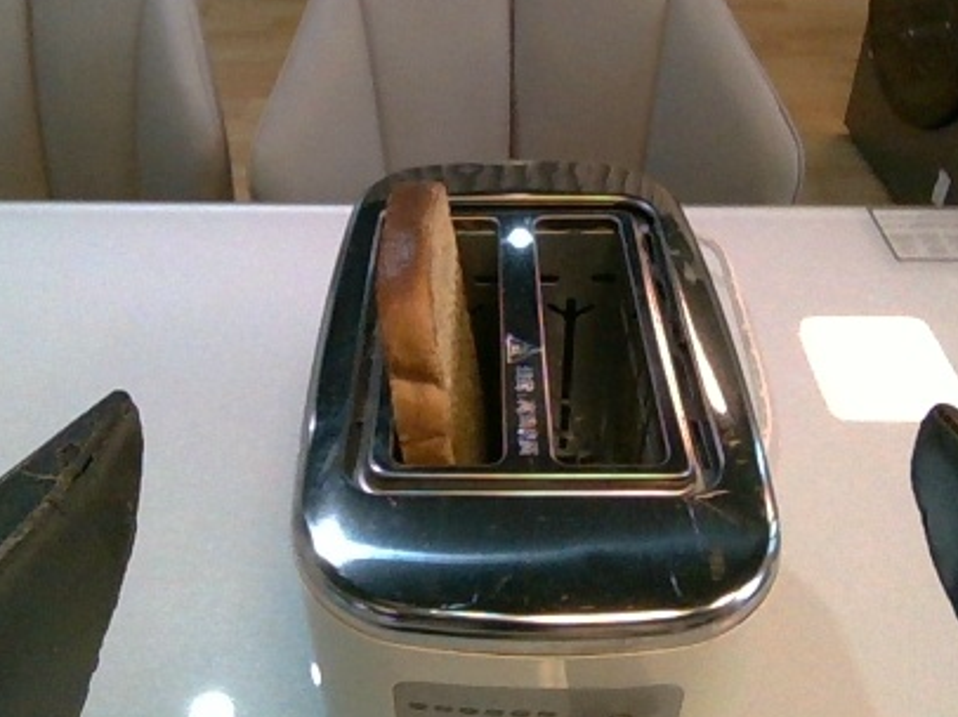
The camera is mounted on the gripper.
Query: How much approach distance remains between the fingertips and the toaster at (532, 590)?
Result: 95 millimeters
Query: How much approach distance remains between the fingertips and the bread at (421, 329)?
Result: 165 millimeters
Query: Sideways move to line up with the bread at (421, 329), please.
Result: 17 millimeters to the left
Query: does the tool need to go right to center on the toaster at (532, 590)
Answer yes or no.
Result: Yes
Query: Does the hand have to go higher or lower in its camera image to point at the toaster at (532, 590)?
Result: Down
